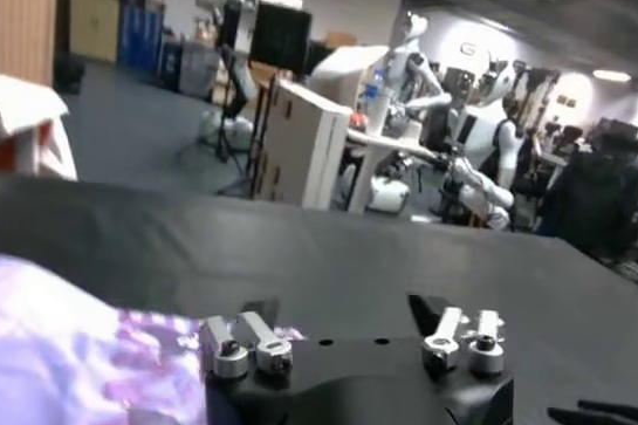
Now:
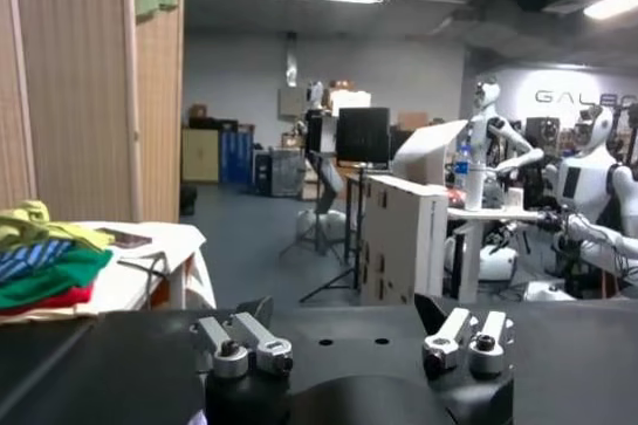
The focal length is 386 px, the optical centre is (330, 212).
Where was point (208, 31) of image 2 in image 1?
out of view
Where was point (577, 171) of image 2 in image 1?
[474, 120]
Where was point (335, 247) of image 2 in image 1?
[237, 156]
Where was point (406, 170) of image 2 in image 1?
[321, 88]
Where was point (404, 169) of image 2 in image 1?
[320, 87]
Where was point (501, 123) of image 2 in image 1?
[421, 60]
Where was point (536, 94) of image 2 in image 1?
[462, 45]
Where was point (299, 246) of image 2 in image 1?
[198, 149]
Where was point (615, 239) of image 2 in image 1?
[488, 186]
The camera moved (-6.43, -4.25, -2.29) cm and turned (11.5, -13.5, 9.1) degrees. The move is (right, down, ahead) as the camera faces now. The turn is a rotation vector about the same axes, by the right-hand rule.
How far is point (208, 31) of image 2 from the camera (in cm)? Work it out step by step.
In image 1: out of view, so can't triangulate
Depth ≈ 762.0 cm
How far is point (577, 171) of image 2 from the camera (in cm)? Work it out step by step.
In image 1: (474, 120)
Lens distortion: small
Corrected for the turn = (474, 120) rotated by (-11.5, 13.5, -9.1) degrees = (570, 162)
Disparity in y = 162 − 171 = -9 px, too small to triangulate
Depth ≈ 199.1 cm
